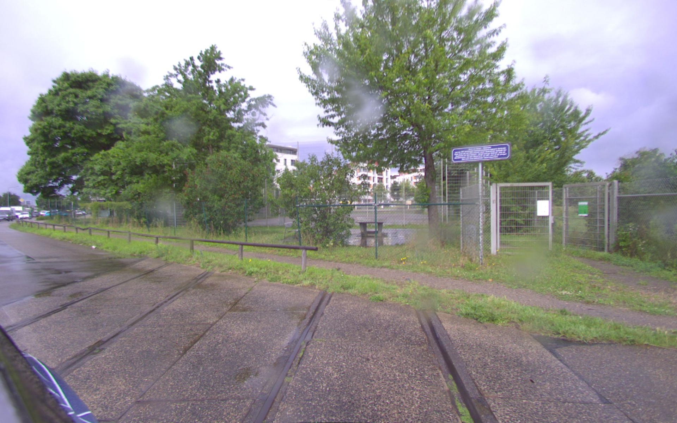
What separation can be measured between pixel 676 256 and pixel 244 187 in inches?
562

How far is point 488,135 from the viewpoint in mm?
9424

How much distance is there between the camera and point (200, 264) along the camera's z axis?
9415 millimetres

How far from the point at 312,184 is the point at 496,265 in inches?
253

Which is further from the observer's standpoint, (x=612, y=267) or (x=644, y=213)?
(x=644, y=213)

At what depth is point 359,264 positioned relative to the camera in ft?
30.2

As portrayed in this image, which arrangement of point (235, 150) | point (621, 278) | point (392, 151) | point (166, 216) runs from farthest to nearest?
point (166, 216) > point (235, 150) > point (392, 151) > point (621, 278)

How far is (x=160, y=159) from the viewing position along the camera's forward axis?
21.6m

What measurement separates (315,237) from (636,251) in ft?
30.4

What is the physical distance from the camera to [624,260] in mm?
8660

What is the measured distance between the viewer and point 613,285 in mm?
6697

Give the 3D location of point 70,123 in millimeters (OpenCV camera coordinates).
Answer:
(-22166, -7097, 29687)

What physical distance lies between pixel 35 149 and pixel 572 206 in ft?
132

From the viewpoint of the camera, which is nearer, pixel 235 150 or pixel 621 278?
pixel 621 278

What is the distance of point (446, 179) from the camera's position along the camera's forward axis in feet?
101

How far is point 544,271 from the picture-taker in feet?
25.9

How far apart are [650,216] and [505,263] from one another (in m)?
3.80

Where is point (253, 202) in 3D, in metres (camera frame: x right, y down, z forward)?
(-3.94, -0.36, 17.40)

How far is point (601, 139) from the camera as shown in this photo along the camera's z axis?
75.6 ft

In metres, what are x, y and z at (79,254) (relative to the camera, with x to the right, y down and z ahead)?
(-9.45, 1.60, 13.11)

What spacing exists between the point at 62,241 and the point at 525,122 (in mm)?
20789

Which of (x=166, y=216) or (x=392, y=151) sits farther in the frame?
(x=166, y=216)

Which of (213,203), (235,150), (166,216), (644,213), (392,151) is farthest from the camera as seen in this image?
(166,216)
